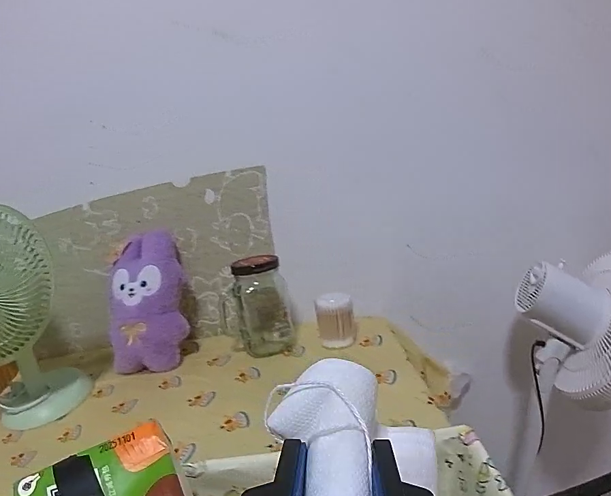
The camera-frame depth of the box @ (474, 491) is 19.6 cm.
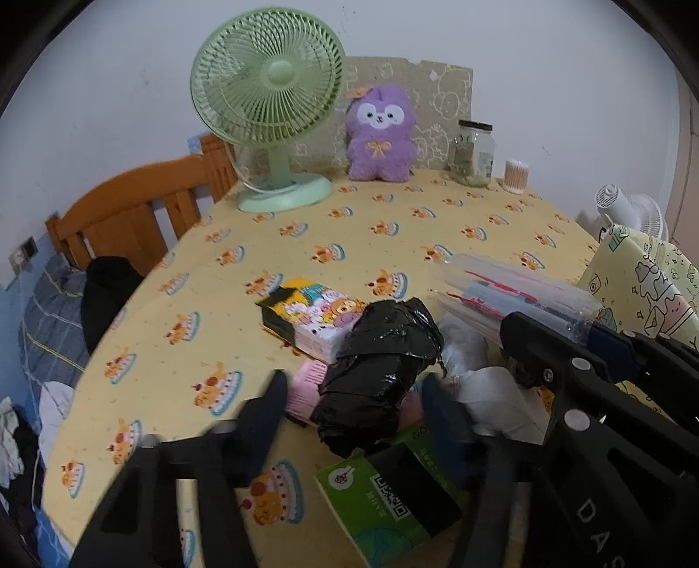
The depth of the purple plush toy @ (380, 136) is 43.3 cm.
